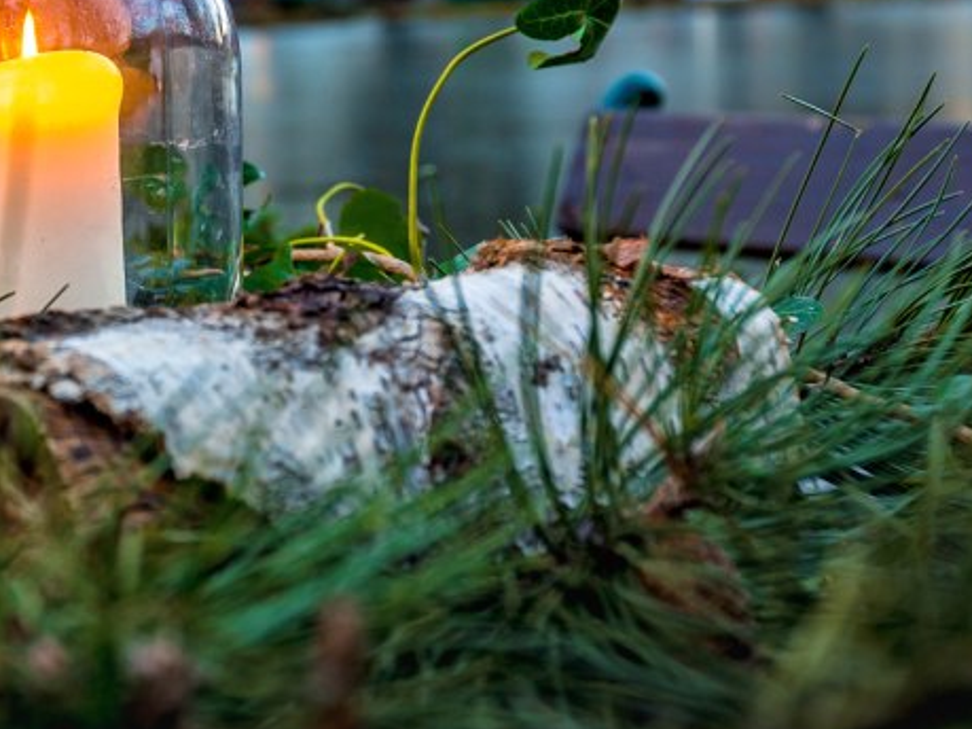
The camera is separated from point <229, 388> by 74 centimeters.
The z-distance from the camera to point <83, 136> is 92 centimeters.
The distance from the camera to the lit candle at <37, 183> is 91 centimeters.
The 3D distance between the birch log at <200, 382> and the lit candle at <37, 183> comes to 19 centimeters.
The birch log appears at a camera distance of 74 centimeters.
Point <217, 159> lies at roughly 105 centimeters from the camera.
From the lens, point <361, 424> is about 76 centimeters away.
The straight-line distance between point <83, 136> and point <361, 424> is 20 centimeters.
